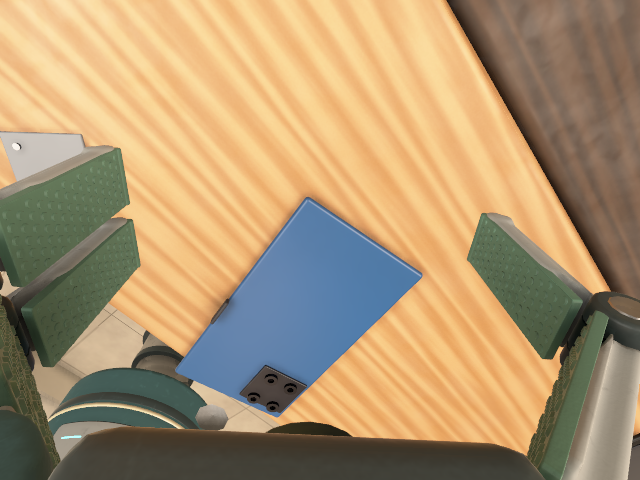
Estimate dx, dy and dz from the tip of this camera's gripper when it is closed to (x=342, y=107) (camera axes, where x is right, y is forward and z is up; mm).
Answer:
(25, 130, 104)

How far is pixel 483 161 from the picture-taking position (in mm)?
328

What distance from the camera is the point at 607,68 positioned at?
0.29 meters

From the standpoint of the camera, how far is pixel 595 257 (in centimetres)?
38.5

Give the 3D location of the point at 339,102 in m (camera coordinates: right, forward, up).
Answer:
(0.016, 0.304, 0.115)

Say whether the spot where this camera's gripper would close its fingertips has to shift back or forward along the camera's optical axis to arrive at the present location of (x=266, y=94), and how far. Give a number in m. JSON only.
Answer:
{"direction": "forward", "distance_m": 0.125}

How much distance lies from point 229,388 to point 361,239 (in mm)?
259

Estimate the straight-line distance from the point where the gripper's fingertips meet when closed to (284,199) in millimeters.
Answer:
173

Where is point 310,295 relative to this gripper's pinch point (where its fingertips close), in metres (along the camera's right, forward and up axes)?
(-0.004, 0.211, -0.067)

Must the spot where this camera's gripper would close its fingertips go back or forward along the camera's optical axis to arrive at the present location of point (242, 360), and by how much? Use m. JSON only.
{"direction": "forward", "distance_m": 0.255}

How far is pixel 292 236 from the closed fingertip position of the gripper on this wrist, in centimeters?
17.9

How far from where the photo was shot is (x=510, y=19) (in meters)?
0.28

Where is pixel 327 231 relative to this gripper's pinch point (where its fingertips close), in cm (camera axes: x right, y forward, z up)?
(1.4, 17.6, 0.0)

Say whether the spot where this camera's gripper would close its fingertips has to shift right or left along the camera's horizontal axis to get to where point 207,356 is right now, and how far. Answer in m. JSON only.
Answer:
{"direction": "left", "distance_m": 0.126}

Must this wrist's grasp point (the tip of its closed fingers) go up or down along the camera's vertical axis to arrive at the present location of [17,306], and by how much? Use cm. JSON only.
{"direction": "down", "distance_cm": 3.0}

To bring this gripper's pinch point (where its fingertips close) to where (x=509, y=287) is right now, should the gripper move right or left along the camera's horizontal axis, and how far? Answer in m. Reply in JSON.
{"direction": "right", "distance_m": 0.083}

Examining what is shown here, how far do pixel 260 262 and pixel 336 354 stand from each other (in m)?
0.15

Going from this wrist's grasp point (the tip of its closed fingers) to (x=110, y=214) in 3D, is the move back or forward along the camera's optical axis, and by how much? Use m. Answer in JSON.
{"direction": "back", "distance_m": 0.022}

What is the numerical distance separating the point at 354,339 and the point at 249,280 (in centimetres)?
13.9

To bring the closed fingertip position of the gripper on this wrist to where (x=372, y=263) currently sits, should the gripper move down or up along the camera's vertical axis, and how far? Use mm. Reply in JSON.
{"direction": "down", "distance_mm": 32}
